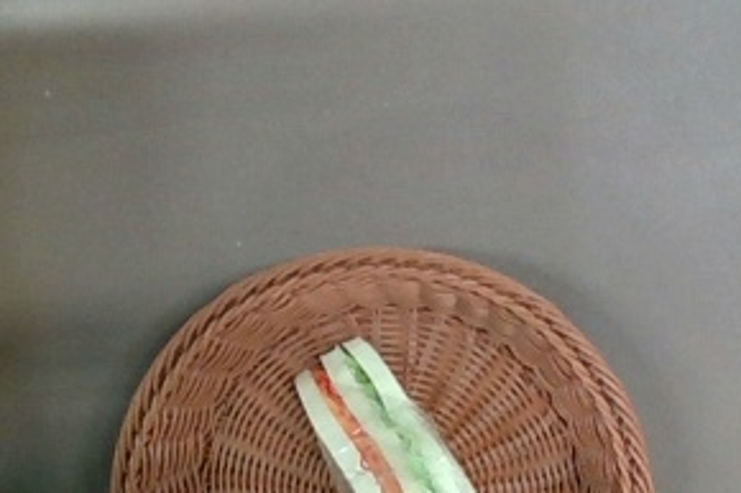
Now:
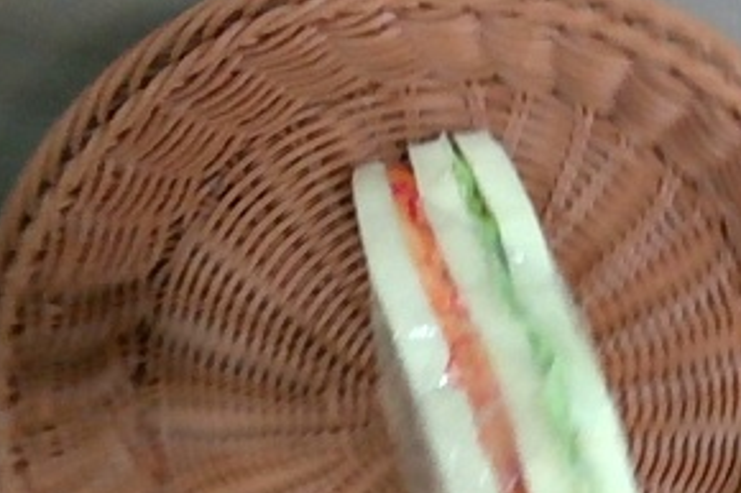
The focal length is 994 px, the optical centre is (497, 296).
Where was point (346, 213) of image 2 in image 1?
[297, 402]
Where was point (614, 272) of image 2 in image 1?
[453, 391]
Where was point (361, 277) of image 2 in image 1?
[313, 434]
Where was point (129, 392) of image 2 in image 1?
out of view
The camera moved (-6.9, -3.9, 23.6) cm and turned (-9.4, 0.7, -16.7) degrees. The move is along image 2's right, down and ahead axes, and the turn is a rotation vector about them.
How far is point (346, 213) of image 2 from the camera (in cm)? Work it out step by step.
Same point in image 1: (297, 402)
Lens distortion: small
Corrected for the turn = (297, 402) rotated by (9.4, -0.7, 16.7) degrees = (286, 177)
Shift in x = 286 - 346 = -60 px
Pixels from centre = 286 - 497 = -211 px
Depth = (focal length * move right - pixels from centre * move ahead) / shift = (994 * (-6.9) - (-211) * 23.6) / (-60) = (-6858.6 - (-4979.6)) / (-60) = -1879 / (-60) = 31.3 cm
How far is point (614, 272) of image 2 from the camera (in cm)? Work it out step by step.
Same point in image 1: (453, 391)
Lens distortion: small
Corrected for the turn = (453, 391) rotated by (9.4, -0.7, 16.7) degrees = (439, 211)
Shift in x = 439 - 614 = -175 px
Pixels from centre = 439 - 497 = -58 px
Depth = (focal length * move right - pixels from centre * move ahead) / shift = (994 * (-6.9) - (-58) * 23.6) / (-175) = (-6858.6 - (-1368.8)) / (-175) = -5489.8 / (-175) = 31.4 cm
